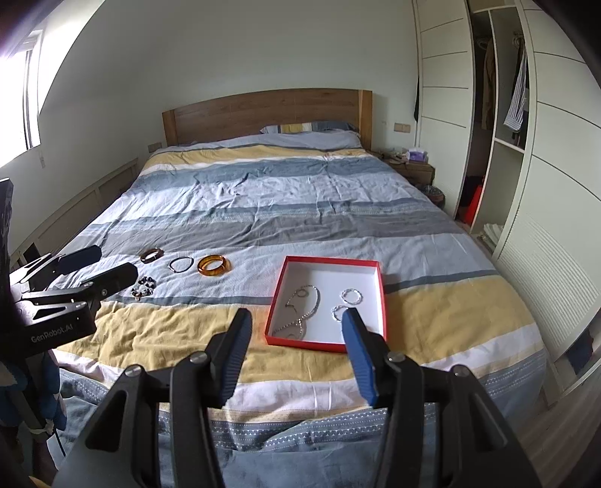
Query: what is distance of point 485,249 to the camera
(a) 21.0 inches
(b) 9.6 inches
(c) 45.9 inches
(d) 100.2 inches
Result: c
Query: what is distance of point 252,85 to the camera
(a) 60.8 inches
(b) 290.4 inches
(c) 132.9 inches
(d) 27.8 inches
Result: a
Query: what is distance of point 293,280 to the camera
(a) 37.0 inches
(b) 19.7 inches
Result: b
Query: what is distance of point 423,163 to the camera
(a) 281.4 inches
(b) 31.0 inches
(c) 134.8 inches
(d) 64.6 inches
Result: d
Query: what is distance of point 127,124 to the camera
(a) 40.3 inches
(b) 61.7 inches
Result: b
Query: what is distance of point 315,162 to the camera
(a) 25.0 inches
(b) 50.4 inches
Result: b
